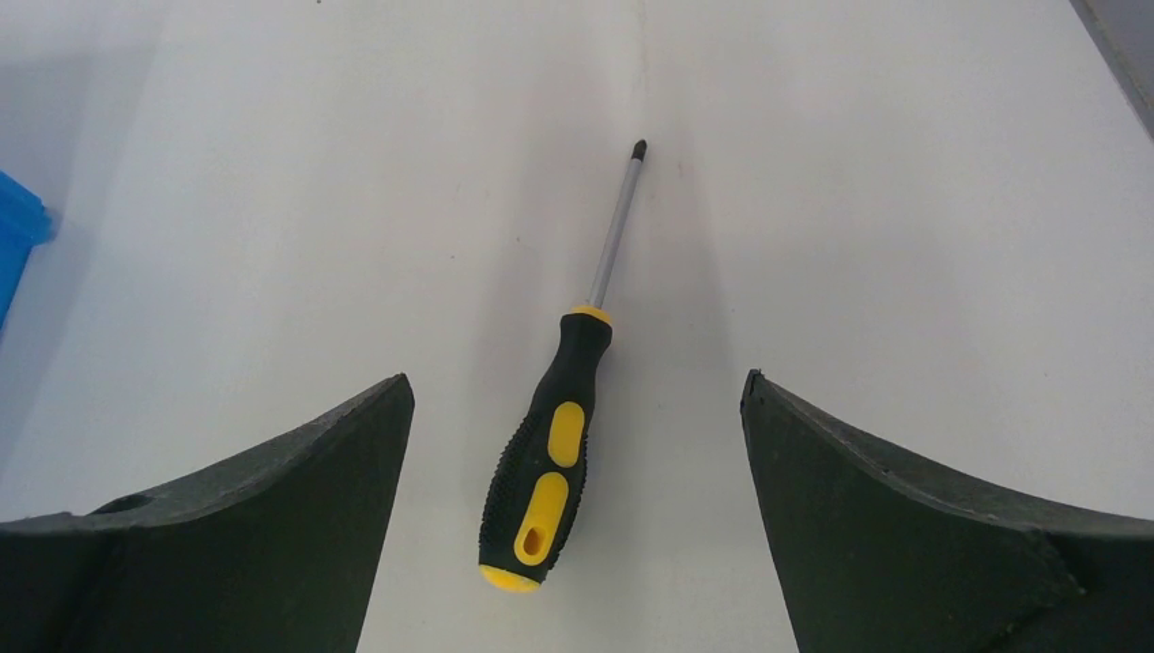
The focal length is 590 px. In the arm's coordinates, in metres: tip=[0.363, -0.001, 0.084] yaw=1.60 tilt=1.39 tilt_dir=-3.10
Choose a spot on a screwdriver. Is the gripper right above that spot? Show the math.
Screwdriver: at (551, 449)
Where the gripper would land: (599, 468)
Error right in the picture ~ -0.013 m
Error up in the picture ~ -0.001 m
Picture right, in the arm's axes = (cos(yaw), sin(yaw)) = (cos(1.60), sin(1.60)) = (-0.029, 1.000)
Picture up, in the arm's axes = (-sin(yaw), cos(yaw)) = (-1.000, -0.029)
Move = error right * picture right + error up * picture up = -0.013 * (-0.029, 1.000) + (-0.001) * (-1.000, -0.029) = (0.001, -0.013) m
New position = tip + move = (0.363, -0.001) + (0.001, -0.013) = (0.364, -0.014) m
Distance to move = sqrt(0.001**2 + (-0.013)**2) = 0.013 m
Lined up (within 0.02 m)? 0.013 < 0.02, so yes
